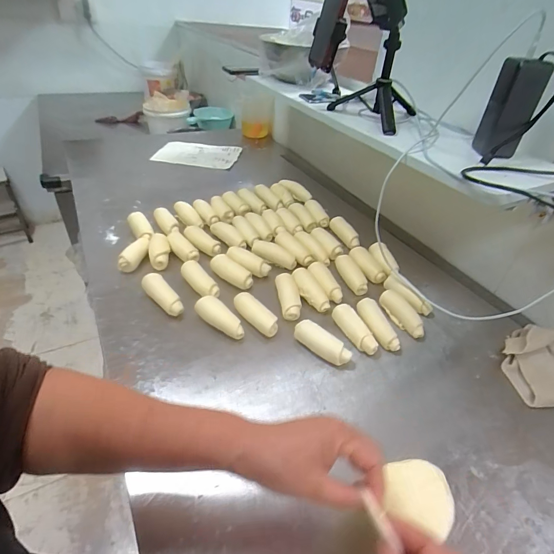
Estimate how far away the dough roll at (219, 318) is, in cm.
56.2
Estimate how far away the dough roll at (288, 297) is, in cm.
62.0
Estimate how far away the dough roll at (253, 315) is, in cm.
57.3
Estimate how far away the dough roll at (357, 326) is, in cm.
56.4
